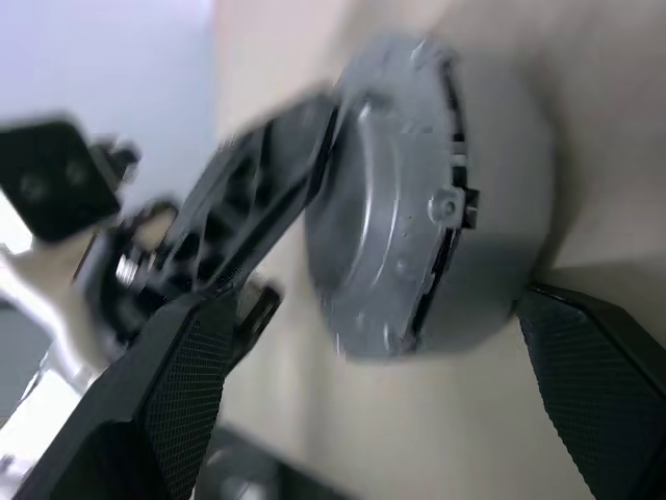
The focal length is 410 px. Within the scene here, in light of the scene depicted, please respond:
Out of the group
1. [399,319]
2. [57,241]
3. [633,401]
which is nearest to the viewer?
[633,401]

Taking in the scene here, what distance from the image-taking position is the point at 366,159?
0.280 feet

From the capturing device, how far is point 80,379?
0.435 feet

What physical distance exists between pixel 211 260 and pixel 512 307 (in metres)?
0.074

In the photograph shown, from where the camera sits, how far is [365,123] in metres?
0.088

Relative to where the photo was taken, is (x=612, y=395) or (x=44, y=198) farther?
(x=44, y=198)

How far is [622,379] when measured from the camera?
6.4 centimetres

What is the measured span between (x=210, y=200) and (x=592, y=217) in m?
0.089

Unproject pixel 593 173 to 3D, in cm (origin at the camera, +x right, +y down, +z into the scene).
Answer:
(5.6, -1.7, 8.5)

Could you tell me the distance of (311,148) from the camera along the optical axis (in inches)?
3.99

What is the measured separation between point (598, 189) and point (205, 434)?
93 millimetres

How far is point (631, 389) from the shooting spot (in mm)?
62

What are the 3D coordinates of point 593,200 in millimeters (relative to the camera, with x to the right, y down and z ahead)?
(56, -11, 86)

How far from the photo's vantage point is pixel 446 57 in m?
0.078

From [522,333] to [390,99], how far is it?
0.058 m

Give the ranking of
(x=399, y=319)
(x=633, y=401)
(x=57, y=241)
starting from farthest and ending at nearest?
(x=57, y=241), (x=399, y=319), (x=633, y=401)

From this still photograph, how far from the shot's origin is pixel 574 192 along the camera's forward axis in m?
0.089

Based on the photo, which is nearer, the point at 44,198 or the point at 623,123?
the point at 623,123

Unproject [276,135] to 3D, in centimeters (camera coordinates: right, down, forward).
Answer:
(-1.3, -3.0, 10.5)

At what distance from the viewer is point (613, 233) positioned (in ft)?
0.273

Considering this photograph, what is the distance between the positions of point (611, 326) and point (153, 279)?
112 millimetres

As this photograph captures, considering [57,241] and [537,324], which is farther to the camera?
[57,241]

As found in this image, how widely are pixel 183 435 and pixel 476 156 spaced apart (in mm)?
68
